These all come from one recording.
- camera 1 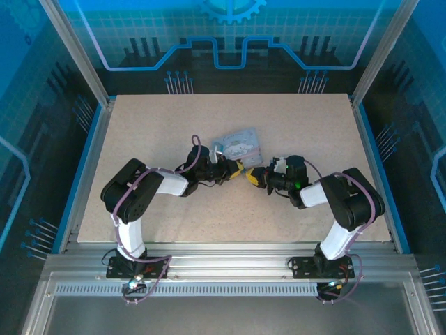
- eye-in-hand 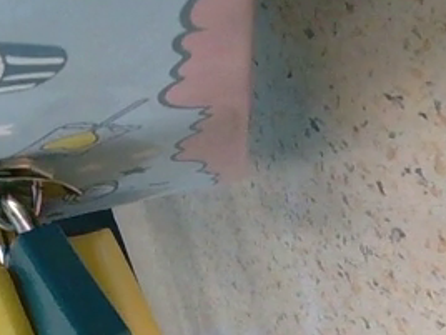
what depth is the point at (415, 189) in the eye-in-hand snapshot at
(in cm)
14.9 cm
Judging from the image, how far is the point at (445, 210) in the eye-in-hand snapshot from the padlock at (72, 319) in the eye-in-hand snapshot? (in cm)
8.5 cm
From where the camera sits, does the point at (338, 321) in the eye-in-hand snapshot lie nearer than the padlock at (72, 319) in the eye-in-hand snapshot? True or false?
false
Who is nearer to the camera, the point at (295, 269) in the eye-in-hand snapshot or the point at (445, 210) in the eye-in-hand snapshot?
the point at (445, 210) in the eye-in-hand snapshot
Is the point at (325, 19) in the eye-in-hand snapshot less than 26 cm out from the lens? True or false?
true
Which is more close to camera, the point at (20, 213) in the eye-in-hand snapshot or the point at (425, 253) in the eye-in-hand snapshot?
the point at (20, 213) in the eye-in-hand snapshot
